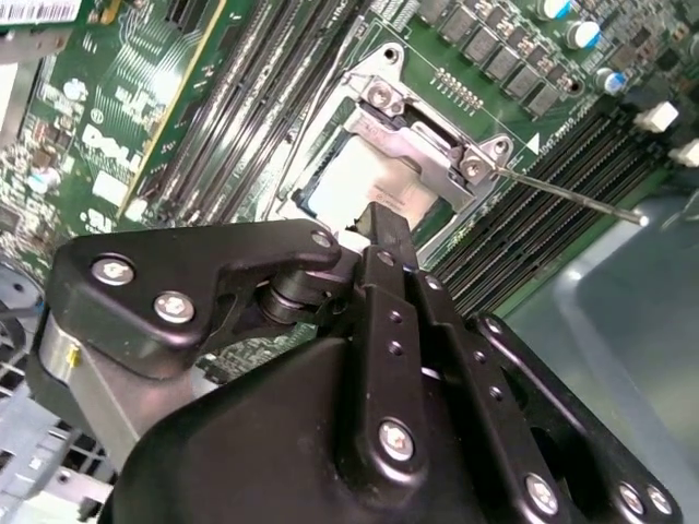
**Question:** Which is nearer to us in this shot, the surface at x=553, y=442 or the surface at x=64, y=271? Answer in JSON.
**Answer:** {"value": "surface at x=64, y=271"}

**Question:** How far is the surface at x=512, y=109 from where the picture was taken in centimetres? Answer in JSON.
**Answer:** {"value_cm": 16.4}

**Question:** Please tell me the depth of the surface at x=518, y=154 as seen from the camera. Answer in centimetres. Answer in JSON.
**Answer:** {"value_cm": 17.3}

**Question:** Distance from camera to the surface at x=433, y=112 minus distance to the surface at x=679, y=491: what is it in centimetres? Answer in JSON.
**Answer:** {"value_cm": 4.6}

**Question:** The surface at x=451, y=301 closer than 20 centimetres to the lens? Answer in JSON.
**Answer:** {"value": true}

**Question:** how far is the surface at x=451, y=301 from the surface at x=553, y=442 in real life
Answer in centimetres. Answer in JSON.
**Answer:** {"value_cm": 4.1}

**Question:** If you measured straight from the surface at x=518, y=154 to the surface at x=679, y=491 with a ruler, what would you get in centimetres? Answer in JSON.
**Answer:** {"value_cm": 12.2}

